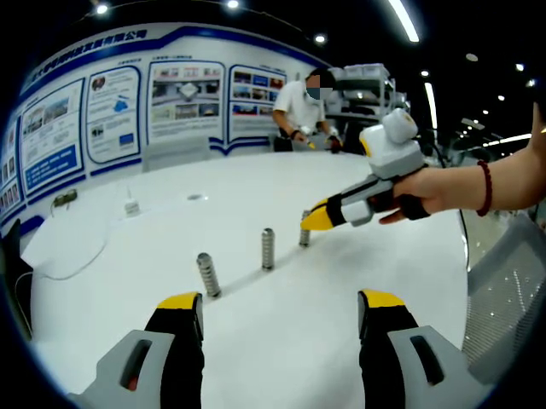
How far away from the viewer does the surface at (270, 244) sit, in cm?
about 20.9 cm

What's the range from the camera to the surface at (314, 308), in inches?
about 6.6 in

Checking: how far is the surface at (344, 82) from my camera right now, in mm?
about 2025 mm

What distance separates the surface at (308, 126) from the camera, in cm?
about 142.3 cm

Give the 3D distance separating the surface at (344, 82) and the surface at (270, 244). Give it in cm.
about 279.5 cm

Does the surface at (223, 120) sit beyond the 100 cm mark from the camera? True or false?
true

